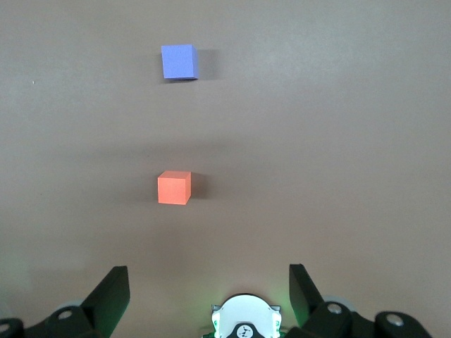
**How wide is the orange block seen at column 174, row 183 where the fingers would close on it in metres? No need to be exact.**
0.07

**What's the grasp width for the blue block seen at column 179, row 56 in metres? No need to be exact.**
0.07

**Camera distance of the orange block seen at column 174, row 183 in metres? No need to be exact.**
0.60

**What is the true 3D distance from the orange block seen at column 174, row 183 to the blue block seen at column 179, row 56 in metres? No need to be exact.**
0.26

